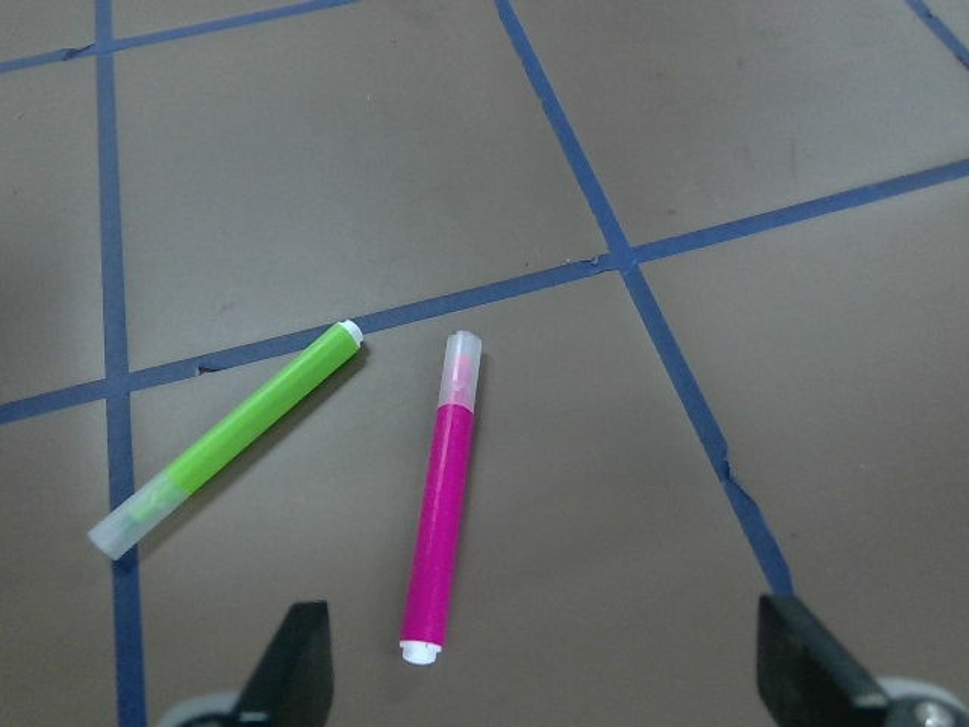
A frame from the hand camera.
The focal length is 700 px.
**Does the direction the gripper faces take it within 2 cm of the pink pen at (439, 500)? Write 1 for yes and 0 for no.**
0

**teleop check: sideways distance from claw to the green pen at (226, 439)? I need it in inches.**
Left by 4.7 in.

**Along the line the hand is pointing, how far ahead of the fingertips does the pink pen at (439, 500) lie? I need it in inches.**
4.5 in.

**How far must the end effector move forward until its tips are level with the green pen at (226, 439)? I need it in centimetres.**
12.7 cm.

